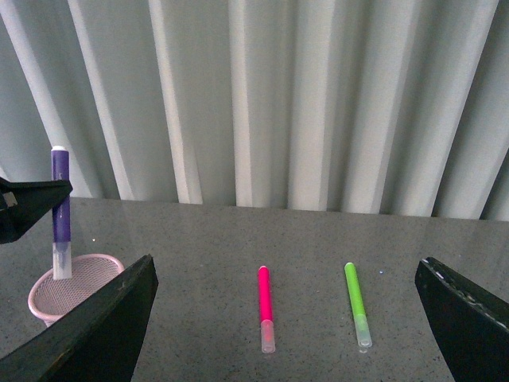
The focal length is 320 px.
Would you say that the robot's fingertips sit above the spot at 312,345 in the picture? Yes.
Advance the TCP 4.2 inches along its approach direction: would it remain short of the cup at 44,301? Yes.
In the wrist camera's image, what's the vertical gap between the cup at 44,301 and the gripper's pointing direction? 7.3 inches down.
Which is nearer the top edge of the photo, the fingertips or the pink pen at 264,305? The fingertips.
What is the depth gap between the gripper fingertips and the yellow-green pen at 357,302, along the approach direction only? ~8.3 inches.
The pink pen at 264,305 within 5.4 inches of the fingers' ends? No.
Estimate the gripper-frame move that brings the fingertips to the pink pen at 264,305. 0.1 inches right, then 10.3 inches down, then 8.2 inches forward.
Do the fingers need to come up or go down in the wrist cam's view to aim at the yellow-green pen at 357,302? Down.
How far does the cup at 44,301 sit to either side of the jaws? 8.8 inches left.
